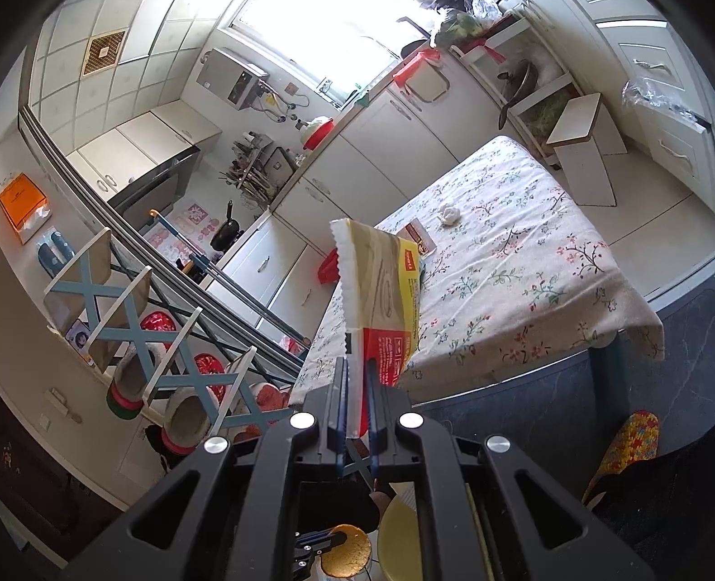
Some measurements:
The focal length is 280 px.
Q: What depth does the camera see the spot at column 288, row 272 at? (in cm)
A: 170.9 cm
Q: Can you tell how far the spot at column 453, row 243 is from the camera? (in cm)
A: 38.5 cm
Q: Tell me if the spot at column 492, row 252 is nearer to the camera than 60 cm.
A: Yes
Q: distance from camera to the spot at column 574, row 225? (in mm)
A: 204 mm
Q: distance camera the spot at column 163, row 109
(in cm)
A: 157.2 cm
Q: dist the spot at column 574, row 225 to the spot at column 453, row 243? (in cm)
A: 19.4 cm
